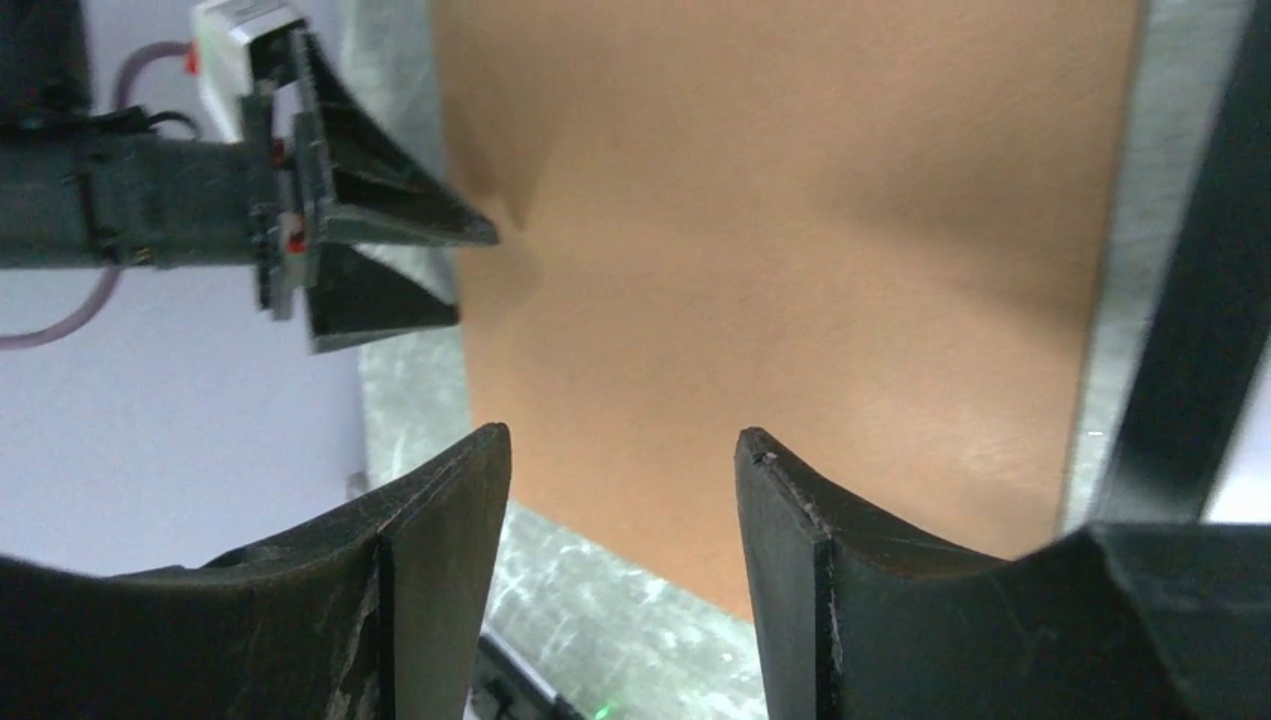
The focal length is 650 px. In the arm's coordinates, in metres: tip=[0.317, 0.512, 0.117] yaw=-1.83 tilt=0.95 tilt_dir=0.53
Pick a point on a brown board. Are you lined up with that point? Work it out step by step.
Brown board: pixel (792, 183)
Where the gripper would land if lowered vertically: (844, 358)
Gap right in the picture ≈ -0.022 m
Gap up in the picture ≈ 0.056 m
Picture right, in the arm's axes = (cos(yaw), sin(yaw)) = (cos(-1.83), sin(-1.83)) = (-0.256, -0.967)
Picture up, in the arm's axes = (-sin(yaw), cos(yaw)) = (0.967, -0.256)
Move = gap right × picture right + gap up × picture up = -0.022 × (-0.256, -0.967) + 0.056 × (0.967, -0.256) = (0.060, 0.007) m
Target = tip + move = (0.317, 0.512) + (0.060, 0.007) = (0.377, 0.519) m
Length of the move = √(0.060² + 0.007²) = 0.060 m
Lined up (within 0.02 m)? 0.060 ≥ 0.02, so no
